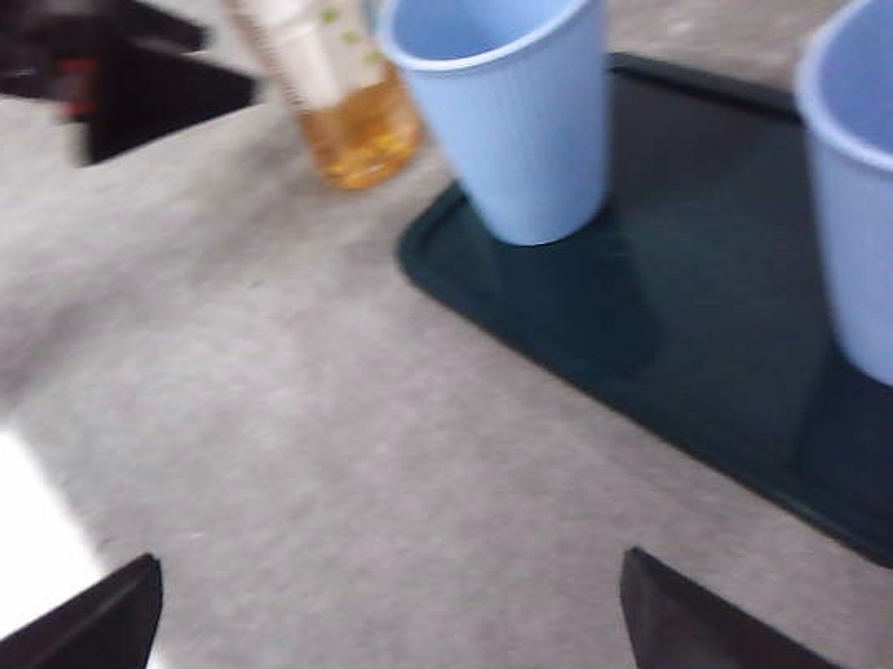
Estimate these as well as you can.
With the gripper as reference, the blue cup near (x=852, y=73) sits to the right.
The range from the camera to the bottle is 39.0 cm.
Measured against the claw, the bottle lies left.
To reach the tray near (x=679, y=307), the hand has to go right.
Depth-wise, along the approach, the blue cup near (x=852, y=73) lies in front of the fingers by 12.2 cm.
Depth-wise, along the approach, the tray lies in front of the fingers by 18.4 cm.
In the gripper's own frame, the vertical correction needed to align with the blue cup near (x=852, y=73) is 8.0 cm up.
